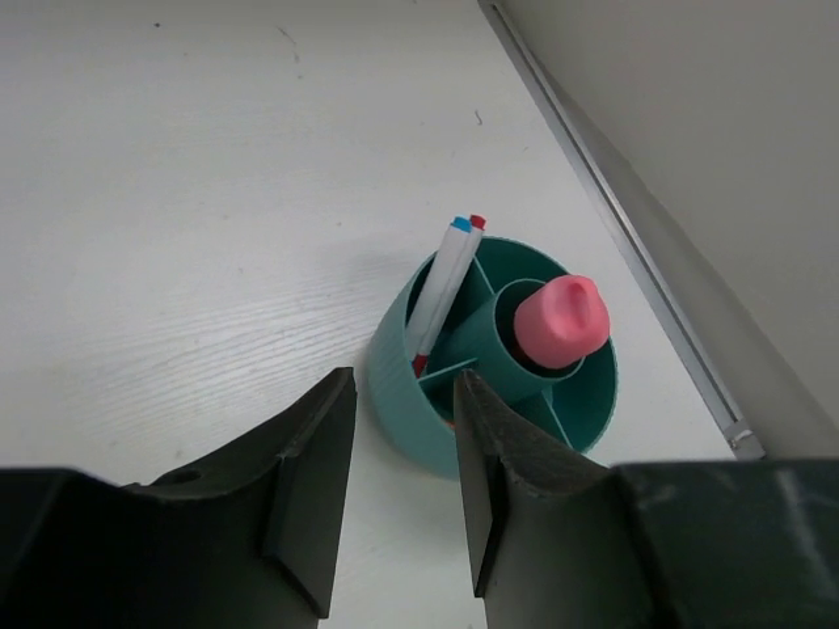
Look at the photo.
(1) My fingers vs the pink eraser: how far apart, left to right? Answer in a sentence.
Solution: The side offset from the fingertips to the pink eraser works out to 7.3 cm right.
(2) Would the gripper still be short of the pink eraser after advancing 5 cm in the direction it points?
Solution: Yes.
